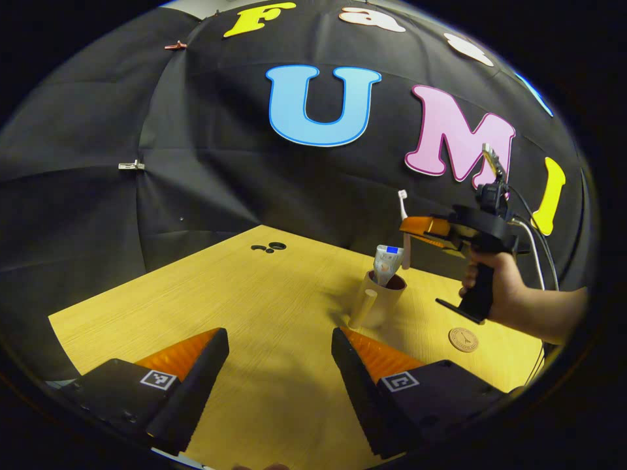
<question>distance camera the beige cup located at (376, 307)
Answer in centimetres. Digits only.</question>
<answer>32.2</answer>
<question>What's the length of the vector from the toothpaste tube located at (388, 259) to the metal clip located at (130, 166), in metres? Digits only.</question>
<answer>0.756</answer>
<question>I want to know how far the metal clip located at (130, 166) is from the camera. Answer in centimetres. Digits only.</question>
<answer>43.1</answer>
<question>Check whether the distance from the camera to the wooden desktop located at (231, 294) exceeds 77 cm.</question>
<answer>Nope</answer>
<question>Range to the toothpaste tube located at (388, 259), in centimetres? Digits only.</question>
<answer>33.6</answer>
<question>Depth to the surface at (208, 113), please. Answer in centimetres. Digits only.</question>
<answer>53.5</answer>
